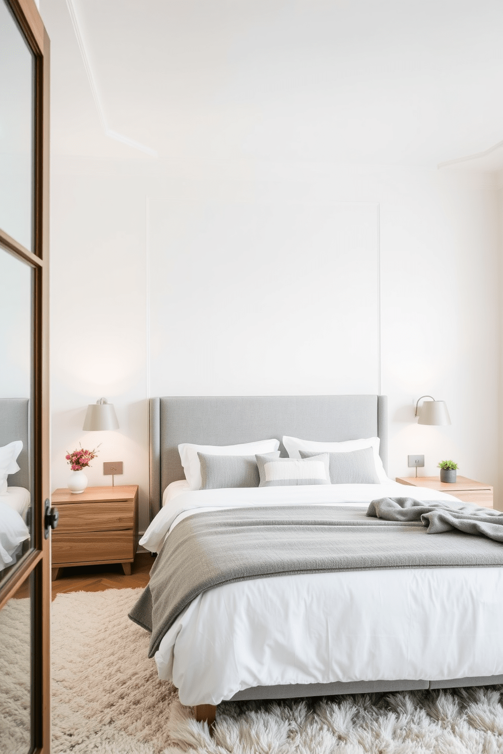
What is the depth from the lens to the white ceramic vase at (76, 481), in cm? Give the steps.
Opposite edges: (77, 470), (77, 493)
Physical span across the view ≈ 15.7 cm
Span in the image = 493 - 470 = 23 px
Focal length ≈ 530 px
Distance = focal length · physical span / span in the image = 530 · 15.7 / 23 = 361.8 cm
